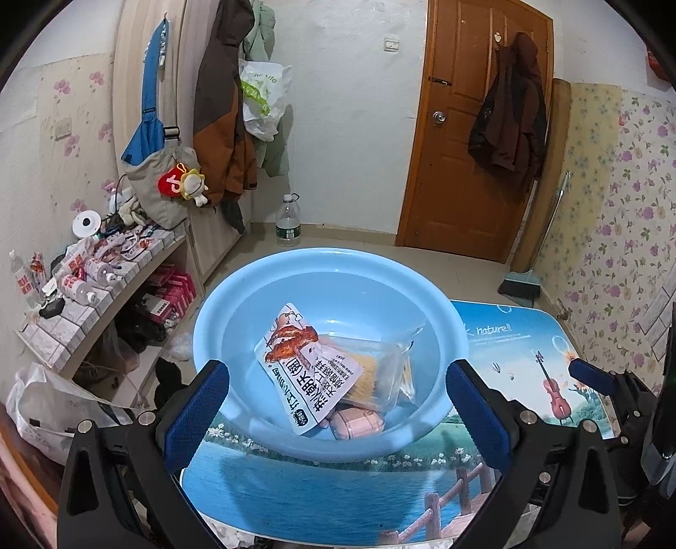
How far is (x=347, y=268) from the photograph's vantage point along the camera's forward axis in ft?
1.089

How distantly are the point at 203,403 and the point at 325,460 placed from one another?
0.302 feet

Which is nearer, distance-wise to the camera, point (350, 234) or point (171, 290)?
point (171, 290)

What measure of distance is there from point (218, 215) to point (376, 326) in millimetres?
1117

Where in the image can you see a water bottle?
[288, 222]

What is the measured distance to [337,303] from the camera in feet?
1.114

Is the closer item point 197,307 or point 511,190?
point 197,307

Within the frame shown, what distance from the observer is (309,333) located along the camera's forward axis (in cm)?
25.2

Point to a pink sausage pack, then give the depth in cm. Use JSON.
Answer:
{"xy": [359, 425], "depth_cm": 20.8}

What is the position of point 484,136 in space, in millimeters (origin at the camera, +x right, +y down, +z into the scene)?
(784, -795, 1045)

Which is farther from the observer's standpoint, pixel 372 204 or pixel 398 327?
pixel 372 204

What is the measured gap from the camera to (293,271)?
0.321 meters

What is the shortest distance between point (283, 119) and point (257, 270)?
4.602 ft

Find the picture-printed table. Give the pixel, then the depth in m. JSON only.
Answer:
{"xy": [507, 338], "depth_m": 0.352}

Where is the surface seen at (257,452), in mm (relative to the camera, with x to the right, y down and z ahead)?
(-76, 160, 205)

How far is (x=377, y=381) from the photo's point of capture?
0.781ft

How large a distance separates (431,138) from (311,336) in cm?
149.1

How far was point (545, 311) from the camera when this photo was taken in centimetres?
123.2

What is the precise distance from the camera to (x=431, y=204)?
5.000 ft

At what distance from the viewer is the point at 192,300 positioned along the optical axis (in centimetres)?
107.6

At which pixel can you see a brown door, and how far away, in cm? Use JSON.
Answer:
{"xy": [454, 151], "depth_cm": 129.7}

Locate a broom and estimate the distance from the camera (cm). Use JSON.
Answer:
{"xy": [522, 287], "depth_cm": 130.1}

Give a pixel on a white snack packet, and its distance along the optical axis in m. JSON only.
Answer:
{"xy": [309, 372], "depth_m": 0.219}
